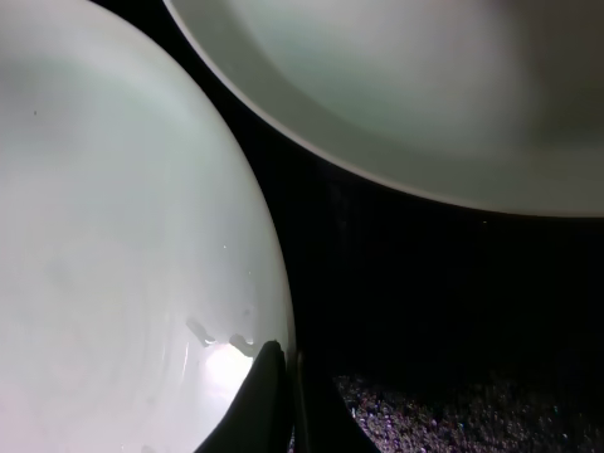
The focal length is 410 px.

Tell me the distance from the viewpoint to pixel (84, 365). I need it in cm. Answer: Around 11.9 cm
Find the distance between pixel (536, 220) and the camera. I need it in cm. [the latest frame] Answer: Around 9.7 cm
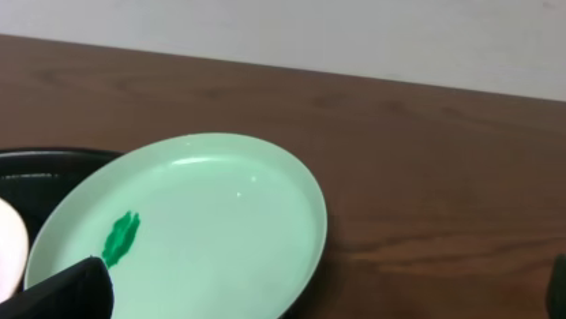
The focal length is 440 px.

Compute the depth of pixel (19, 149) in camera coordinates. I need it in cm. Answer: Around 37.7 cm
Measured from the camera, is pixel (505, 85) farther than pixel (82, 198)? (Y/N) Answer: Y
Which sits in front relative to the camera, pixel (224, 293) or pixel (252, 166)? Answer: Pixel (224, 293)
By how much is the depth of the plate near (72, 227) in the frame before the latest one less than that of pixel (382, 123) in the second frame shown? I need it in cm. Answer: 36.3 cm
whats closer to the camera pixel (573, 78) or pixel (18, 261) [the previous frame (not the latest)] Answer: Pixel (573, 78)
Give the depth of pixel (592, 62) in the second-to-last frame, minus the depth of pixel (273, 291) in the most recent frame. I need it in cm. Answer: -18.6 cm
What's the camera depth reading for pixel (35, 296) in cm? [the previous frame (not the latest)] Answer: Around 12.2 cm
